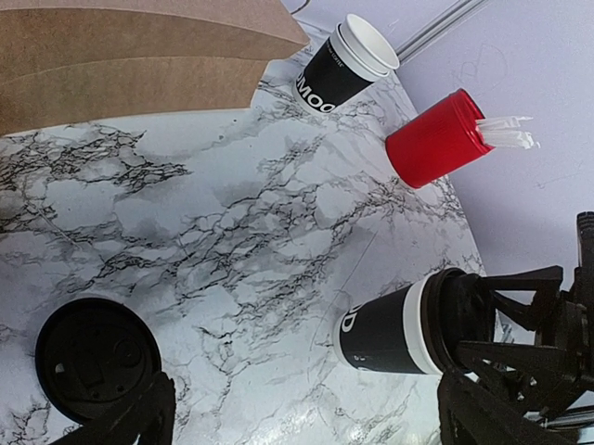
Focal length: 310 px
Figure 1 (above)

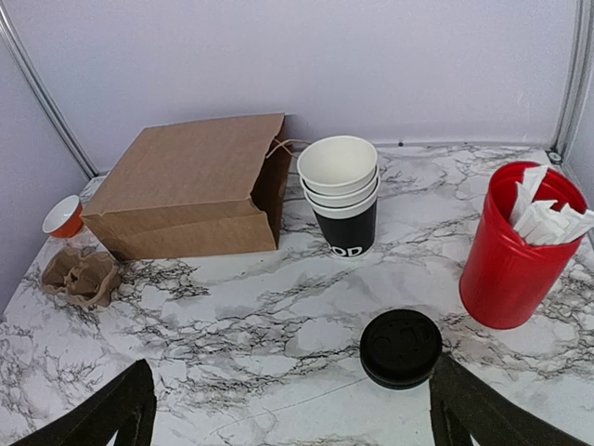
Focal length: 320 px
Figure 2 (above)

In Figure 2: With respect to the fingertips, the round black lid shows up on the right side of the frame.
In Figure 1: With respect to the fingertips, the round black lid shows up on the left side of the frame.
